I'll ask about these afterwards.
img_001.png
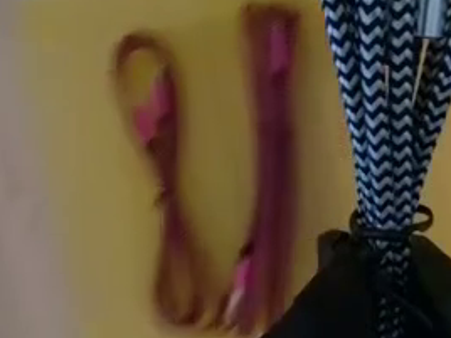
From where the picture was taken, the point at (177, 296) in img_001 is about 300 mm away.
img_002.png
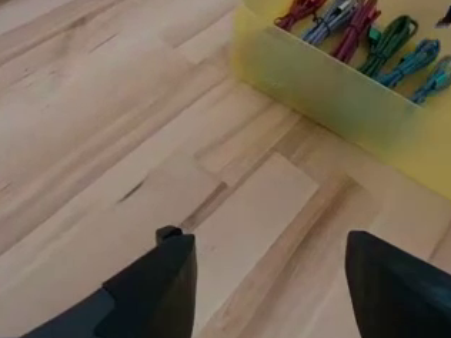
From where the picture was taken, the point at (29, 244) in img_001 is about 320 mm away.
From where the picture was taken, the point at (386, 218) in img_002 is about 343 mm away.
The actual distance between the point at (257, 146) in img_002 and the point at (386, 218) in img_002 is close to 111 mm.
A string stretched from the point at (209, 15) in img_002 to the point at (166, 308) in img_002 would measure 380 mm.
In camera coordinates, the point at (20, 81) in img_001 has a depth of 317 mm.
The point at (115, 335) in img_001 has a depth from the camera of 311 mm.
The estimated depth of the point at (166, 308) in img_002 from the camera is 75 mm.
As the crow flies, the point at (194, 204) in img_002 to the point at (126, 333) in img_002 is 252 mm.
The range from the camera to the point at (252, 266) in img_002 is 299 mm.
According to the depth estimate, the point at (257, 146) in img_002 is 351 mm from the camera.
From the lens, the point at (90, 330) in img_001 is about 314 mm away.
